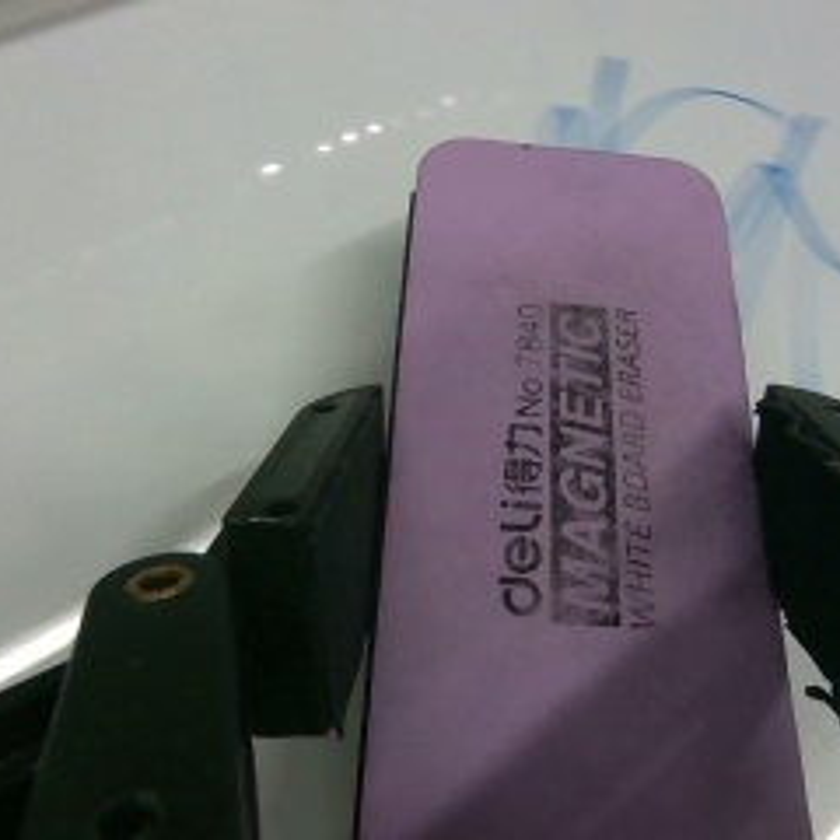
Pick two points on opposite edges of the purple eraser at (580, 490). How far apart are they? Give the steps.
Real size ≈ 4.3 cm
Endpoints: (390, 490), (754, 490)
Apparent size = 754 - 390 = 364 px
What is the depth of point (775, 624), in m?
0.084
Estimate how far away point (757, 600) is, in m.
0.085
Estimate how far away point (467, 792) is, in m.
0.074
